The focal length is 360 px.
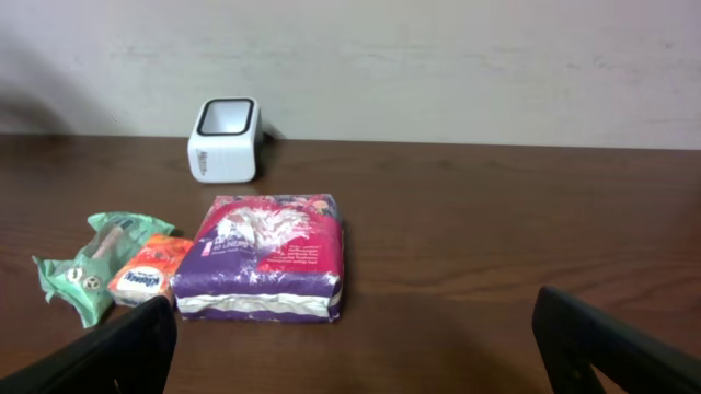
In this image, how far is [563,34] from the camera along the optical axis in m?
0.495

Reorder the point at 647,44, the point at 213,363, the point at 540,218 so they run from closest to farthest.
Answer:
the point at 213,363 < the point at 540,218 < the point at 647,44

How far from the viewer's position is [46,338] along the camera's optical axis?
0.281 meters

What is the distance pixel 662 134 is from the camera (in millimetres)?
556

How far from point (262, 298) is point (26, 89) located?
646 mm

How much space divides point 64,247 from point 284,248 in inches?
10.64

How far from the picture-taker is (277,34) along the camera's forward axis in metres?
0.527

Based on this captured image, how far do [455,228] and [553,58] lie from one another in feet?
1.035

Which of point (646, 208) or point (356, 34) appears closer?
point (646, 208)

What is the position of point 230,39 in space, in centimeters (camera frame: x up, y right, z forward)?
(23.6, -17.7, 53.7)

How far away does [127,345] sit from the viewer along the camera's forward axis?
0.243ft

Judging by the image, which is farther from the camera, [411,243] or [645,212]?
[645,212]

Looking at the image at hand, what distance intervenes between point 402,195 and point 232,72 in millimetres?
336

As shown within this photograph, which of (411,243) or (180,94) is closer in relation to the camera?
(411,243)

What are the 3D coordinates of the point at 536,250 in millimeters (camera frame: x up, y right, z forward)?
(-57, 196, 367)

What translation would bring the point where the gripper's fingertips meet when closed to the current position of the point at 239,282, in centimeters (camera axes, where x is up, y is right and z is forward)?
(-3.1, -8.1, 17.1)

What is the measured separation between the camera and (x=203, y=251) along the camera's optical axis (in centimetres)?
28.5

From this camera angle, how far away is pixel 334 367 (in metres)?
0.260

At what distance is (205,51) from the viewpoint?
54.9cm

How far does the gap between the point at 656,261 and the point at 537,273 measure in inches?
5.01

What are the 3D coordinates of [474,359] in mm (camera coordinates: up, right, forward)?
(-123, 95, 264)

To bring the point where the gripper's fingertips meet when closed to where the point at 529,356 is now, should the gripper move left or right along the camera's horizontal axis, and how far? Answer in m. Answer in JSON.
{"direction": "right", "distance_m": 0.138}

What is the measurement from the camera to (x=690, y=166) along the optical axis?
1.698 feet

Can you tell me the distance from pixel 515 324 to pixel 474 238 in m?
0.113

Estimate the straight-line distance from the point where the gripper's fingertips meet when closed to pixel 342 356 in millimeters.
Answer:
193

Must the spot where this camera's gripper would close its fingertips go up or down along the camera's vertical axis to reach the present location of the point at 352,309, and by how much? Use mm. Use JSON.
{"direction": "down", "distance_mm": 63}

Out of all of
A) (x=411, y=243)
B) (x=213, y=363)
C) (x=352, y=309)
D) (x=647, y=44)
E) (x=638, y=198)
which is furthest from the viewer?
(x=647, y=44)
